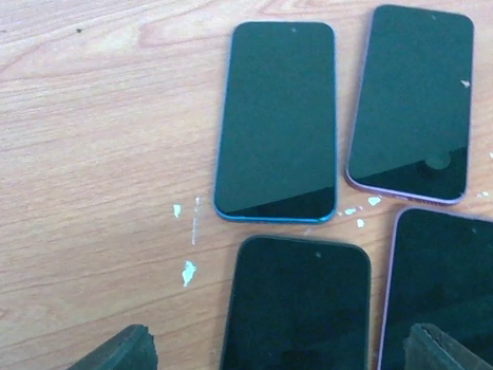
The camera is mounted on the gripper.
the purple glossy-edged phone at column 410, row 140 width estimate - 69 mm.
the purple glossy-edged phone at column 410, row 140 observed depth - 249 mm.
